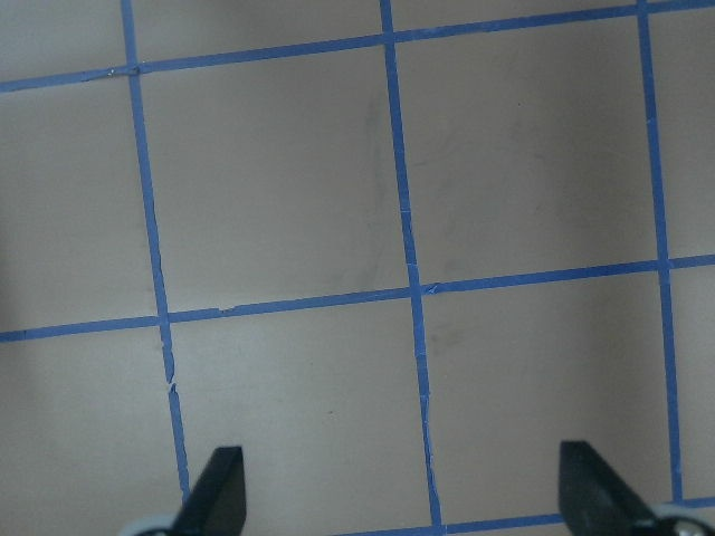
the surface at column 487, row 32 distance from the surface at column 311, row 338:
0.329 meters.
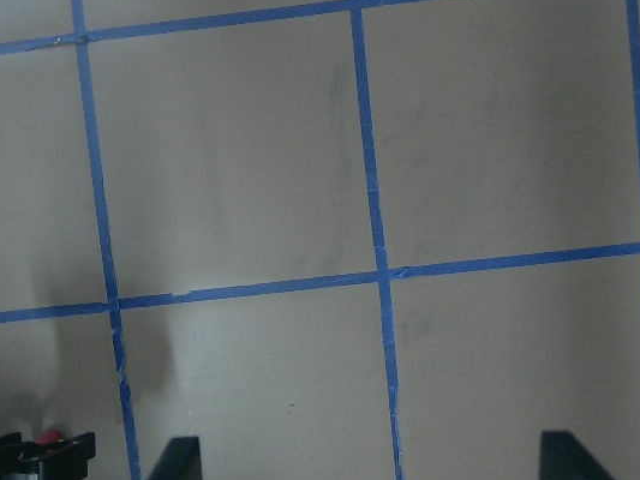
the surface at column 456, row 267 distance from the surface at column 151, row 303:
0.274 meters.
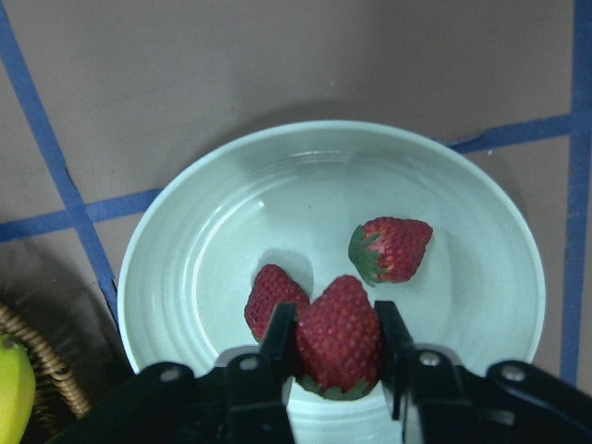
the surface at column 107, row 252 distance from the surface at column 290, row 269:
0.092 meters.
